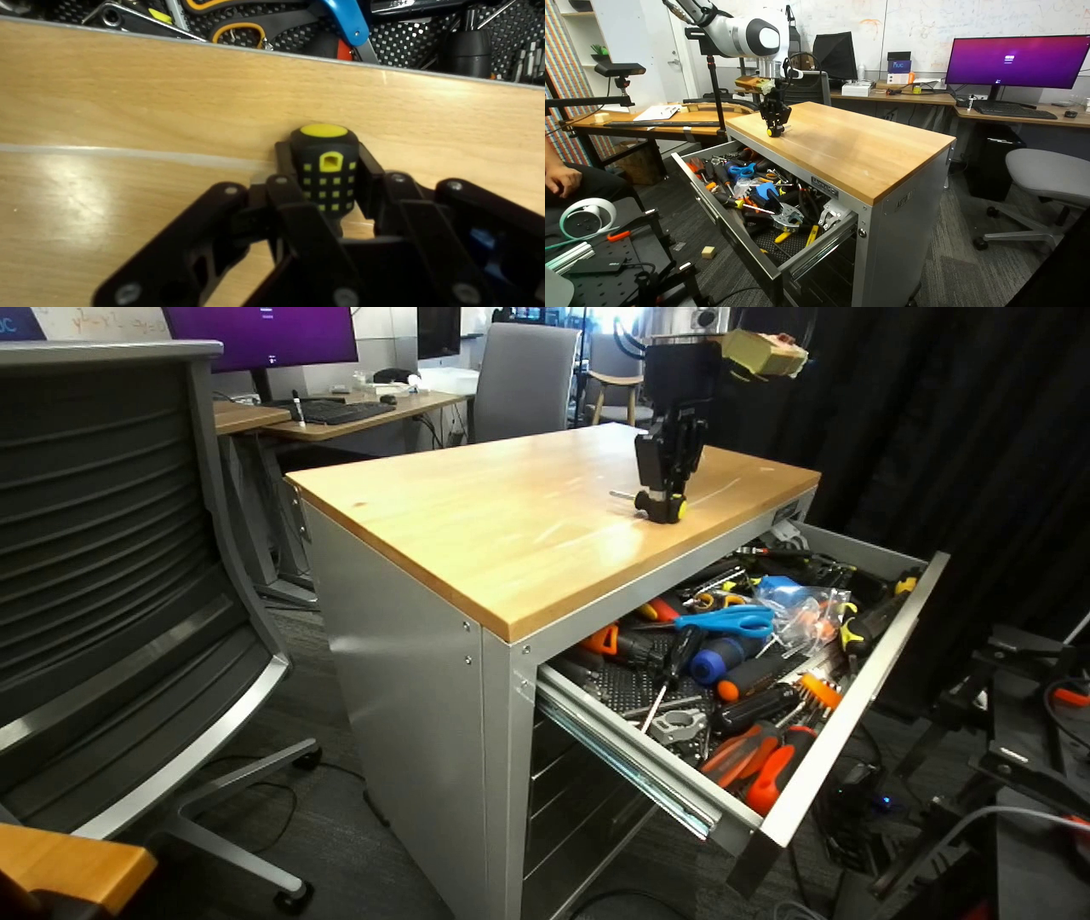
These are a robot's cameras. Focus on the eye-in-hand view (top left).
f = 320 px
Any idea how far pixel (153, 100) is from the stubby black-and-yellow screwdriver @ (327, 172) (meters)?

Estimated: 0.10 m.

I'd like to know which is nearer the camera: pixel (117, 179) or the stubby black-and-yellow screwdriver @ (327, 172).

The stubby black-and-yellow screwdriver @ (327, 172) is closer.

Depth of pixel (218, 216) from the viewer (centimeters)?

The camera is 10 cm from pixel (218, 216).

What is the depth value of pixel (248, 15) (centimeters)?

Pixel (248, 15) sits about 29 cm away.

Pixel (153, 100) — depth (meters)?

0.17 m.

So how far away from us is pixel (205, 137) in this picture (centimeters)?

The camera is 18 cm from pixel (205, 137).

